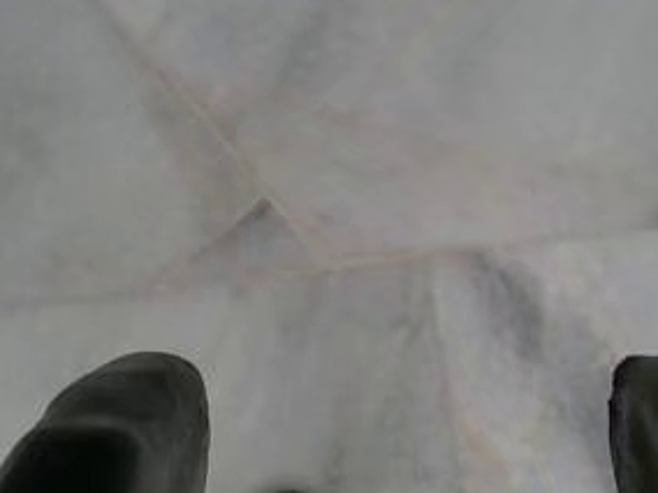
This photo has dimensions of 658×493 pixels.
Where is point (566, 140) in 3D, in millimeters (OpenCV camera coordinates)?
(169, -75, 666)

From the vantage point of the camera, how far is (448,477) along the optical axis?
637 mm

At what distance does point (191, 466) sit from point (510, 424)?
57.8 cm

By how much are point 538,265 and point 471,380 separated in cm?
9.4

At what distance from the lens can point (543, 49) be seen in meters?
0.676

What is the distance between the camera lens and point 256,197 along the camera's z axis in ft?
2.214

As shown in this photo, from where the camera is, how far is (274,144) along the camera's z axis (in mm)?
679

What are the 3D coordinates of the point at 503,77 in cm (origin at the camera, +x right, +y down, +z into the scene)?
(12.6, -12.0, 67.5)

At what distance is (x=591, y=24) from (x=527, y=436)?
0.298 metres

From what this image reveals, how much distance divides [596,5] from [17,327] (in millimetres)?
472

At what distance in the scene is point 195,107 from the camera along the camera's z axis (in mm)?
687

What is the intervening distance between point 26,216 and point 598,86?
418 millimetres

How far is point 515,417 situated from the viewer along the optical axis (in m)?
0.640

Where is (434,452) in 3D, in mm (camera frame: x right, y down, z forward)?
(73, 143, 640)

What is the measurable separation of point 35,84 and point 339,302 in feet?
0.885

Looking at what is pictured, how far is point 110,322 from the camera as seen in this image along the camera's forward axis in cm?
67.0

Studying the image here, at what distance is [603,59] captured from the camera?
672 millimetres

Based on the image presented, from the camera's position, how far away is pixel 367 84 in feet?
2.234
